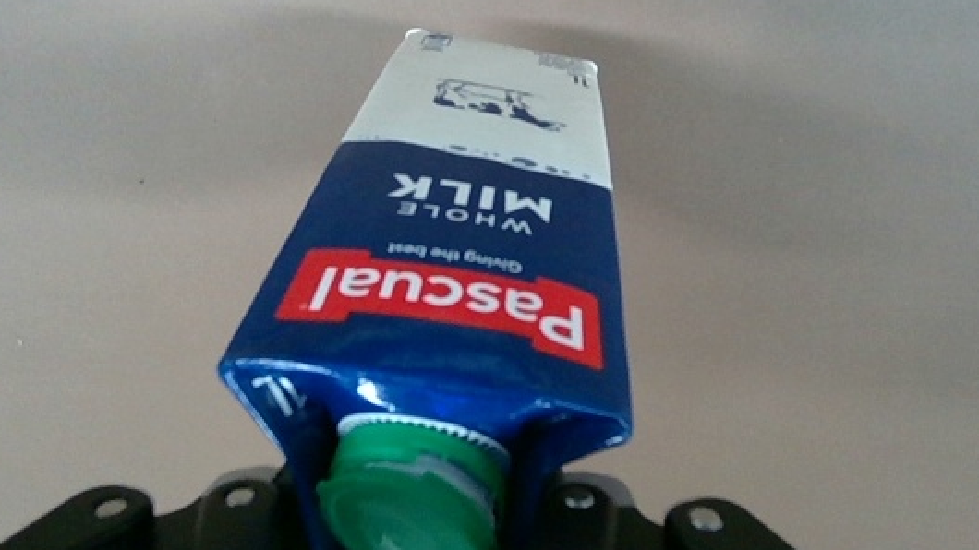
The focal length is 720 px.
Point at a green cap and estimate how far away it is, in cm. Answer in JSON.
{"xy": [410, 495], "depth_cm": 10.8}
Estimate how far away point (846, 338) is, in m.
0.458
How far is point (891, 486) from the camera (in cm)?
50.4
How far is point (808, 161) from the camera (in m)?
0.414
